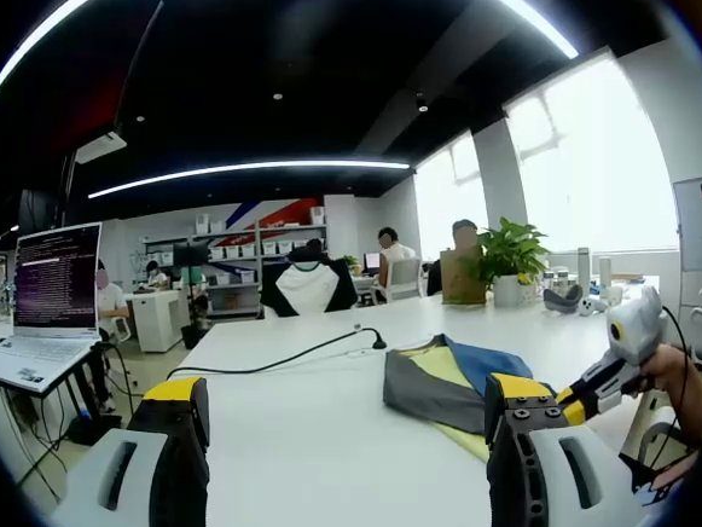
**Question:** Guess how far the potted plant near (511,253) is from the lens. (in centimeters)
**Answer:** roughly 86.3 cm

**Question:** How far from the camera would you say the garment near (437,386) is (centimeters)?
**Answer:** roughly 38.3 cm

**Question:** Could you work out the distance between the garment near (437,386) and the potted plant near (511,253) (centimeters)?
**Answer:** roughly 72.9 cm

